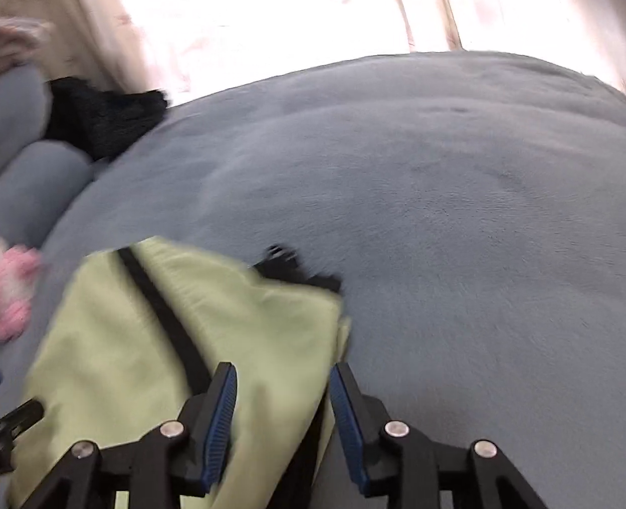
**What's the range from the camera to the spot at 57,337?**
18.8 centimeters

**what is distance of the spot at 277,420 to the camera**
12.3 centimeters

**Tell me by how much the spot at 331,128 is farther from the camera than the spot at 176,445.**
32.4 centimeters

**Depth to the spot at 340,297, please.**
20.7 centimeters

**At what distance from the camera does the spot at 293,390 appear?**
13.5 centimeters

